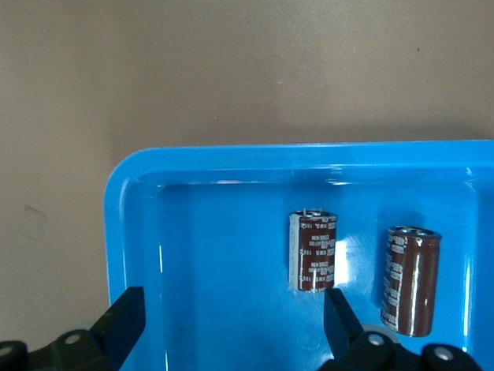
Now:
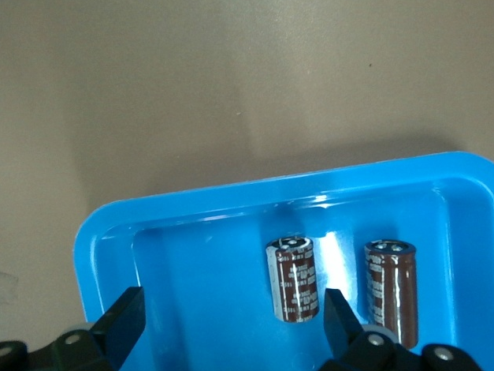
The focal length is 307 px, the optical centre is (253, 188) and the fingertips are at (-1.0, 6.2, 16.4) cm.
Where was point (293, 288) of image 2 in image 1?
[312, 257]
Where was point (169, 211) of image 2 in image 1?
[201, 163]
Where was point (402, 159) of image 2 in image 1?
[439, 141]
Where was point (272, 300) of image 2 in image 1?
[288, 269]
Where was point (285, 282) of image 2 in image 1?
[305, 250]
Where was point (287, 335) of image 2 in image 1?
[297, 308]
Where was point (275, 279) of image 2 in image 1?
[295, 245]
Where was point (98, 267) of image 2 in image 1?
[125, 214]
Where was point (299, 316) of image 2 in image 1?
[314, 286]
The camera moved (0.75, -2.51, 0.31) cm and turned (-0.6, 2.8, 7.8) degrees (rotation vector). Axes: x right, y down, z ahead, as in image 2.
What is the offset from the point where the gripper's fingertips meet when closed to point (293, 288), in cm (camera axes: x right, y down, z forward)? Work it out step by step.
Same point in image 1: (312, 257)
Lens distortion: small
Corrected for the turn = (312, 257) rotated by (0.6, -2.8, -7.8) degrees = (305, 246)
Shift in y = 246 - 288 = -42 px
Pixels from centre = 246 - 188 = 58 px
Depth = (focal length * move down - pixels from centre * move ahead) / shift = (307 * (-2.51) - 58 * 0.31) / (-42) = (-770.57 - 17.98) / (-42) = -788.55 / (-42) = 18.8 cm
Right of the camera = (x - centre x) * depth / focal length = (293 - 253) * 18.8 / 307 = 2.4 cm
Down from the camera = (y - centre y) * depth / focal length = (288 - 188) * 18.8 / 307 = 6.1 cm
Offset = (right, down, depth) - fingertips = (2.4, 6.1, 18.8) - (-1.0, 6.2, 16.4) = (3.4, -0.1, 2.4) cm
Between the fingers? no
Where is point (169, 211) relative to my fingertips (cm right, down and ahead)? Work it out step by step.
Same point in image 1: (201, 163)
Lens distortion: small
Corrected for the turn = (201, 163) rotated by (0.6, -2.8, -7.8) degrees = (182, 168)
Shift in y = 168 - 211 = -43 px
Pixels from centre = 168 - 188 = -20 px
Depth = (focal length * move down - pixels from centre * move ahead) / shift = (307 * (-2.51) - (-20) * 0.31) / (-43) = (-770.57 - (-6.2)) / (-43) = -764.37 / (-43) = 17.8 cm
Right of the camera = (x - centre x) * depth / focal length = (169 - 253) * 17.8 / 307 = -4.9 cm
Down from the camera = (y - centre y) * depth / focal length = (211 - 188) * 17.8 / 307 = 1.3 cm
Offset = (right, down, depth) - fingertips = (-4.9, 1.3, 17.8) - (-1.0, 6.2, 16.4) = (-3.9, -4.9, 1.4) cm
Between the fingers? no
